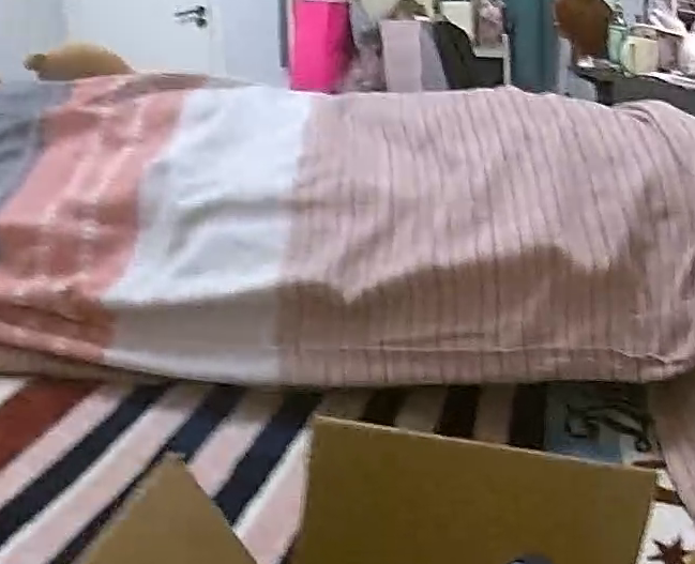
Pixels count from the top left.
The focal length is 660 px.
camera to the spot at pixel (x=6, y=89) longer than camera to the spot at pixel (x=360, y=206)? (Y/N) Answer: Y
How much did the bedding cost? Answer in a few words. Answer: Can't tell from the photo.
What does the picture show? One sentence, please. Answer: A bedroom scene with striped bedding in pink, white and coral across the middle, tan flat panels in front, and assorted belongings in the background.
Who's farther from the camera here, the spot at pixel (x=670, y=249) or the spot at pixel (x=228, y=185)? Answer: the spot at pixel (x=228, y=185)
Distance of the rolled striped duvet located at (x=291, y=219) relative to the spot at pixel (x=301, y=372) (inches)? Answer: approximately 5.2 inches
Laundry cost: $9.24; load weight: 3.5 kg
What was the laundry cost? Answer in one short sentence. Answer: The laundry cost was $9.24.
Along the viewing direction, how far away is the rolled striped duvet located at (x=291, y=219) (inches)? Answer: approximately 22.5 inches
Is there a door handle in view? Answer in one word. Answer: Yes
